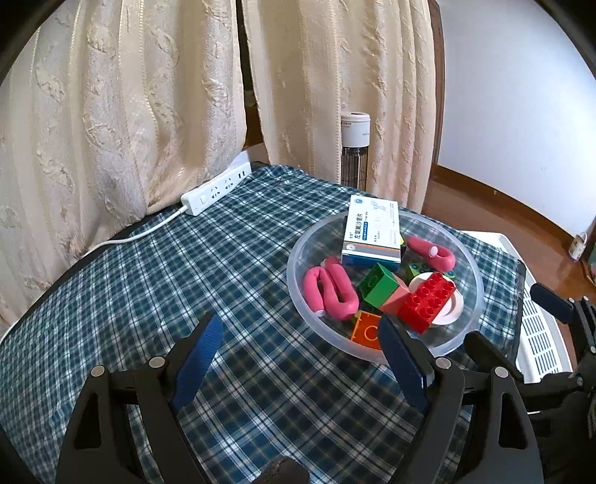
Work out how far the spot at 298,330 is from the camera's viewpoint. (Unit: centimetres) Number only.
21.8
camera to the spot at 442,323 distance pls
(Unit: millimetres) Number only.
180
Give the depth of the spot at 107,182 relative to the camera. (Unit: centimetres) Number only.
29.1
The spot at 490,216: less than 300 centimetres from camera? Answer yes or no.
yes
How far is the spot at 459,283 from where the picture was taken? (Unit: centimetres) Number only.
23.4
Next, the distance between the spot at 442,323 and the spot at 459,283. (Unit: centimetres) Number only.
8.8
